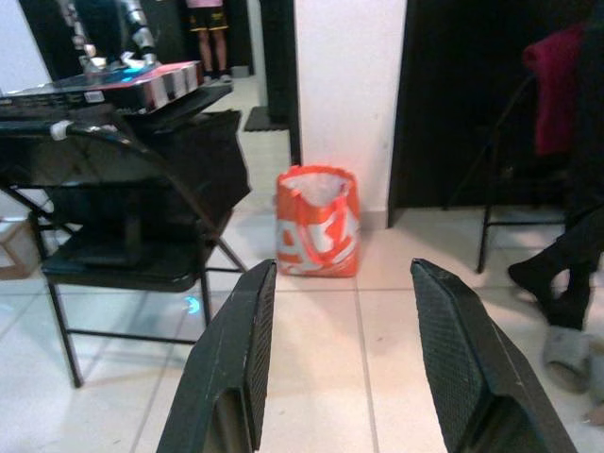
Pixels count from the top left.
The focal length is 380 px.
Check whether the spot at (x=447, y=295) lies at a greater depth than the spot at (x=173, y=335). Answer: no
How distant is the spot at (x=88, y=107) from the spot at (x=366, y=343) in cm? Round it. Answer: The actual distance between the spot at (x=366, y=343) and the spot at (x=88, y=107) is close to 87 centimeters.
Which is further off, the spot at (x=504, y=427) or the spot at (x=88, y=107)? Answer: Between the spot at (x=504, y=427) and the spot at (x=88, y=107), the one lying at greater depth is the spot at (x=88, y=107).
The spot at (x=366, y=343) — depth in cm? Round it. Answer: The camera's distance to the spot at (x=366, y=343) comes out to 106 centimeters.
